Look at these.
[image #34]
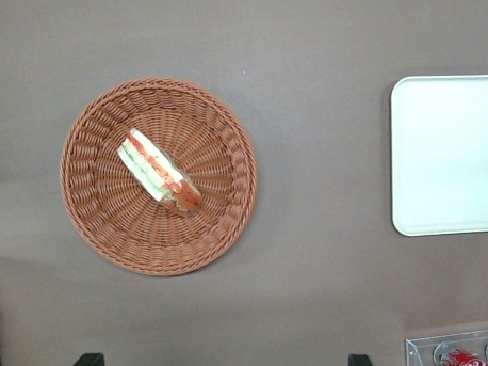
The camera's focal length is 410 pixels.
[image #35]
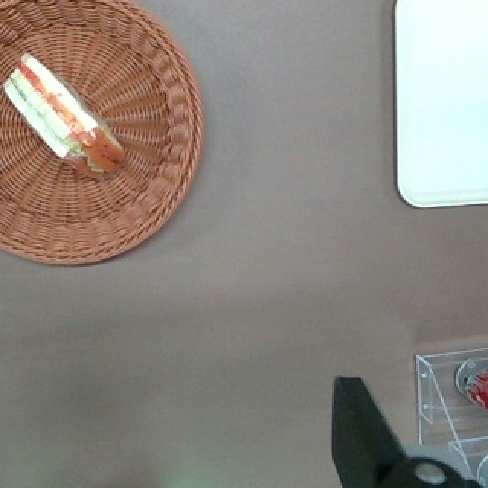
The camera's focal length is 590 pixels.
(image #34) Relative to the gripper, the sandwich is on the left.
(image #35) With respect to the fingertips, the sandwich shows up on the left side of the frame.
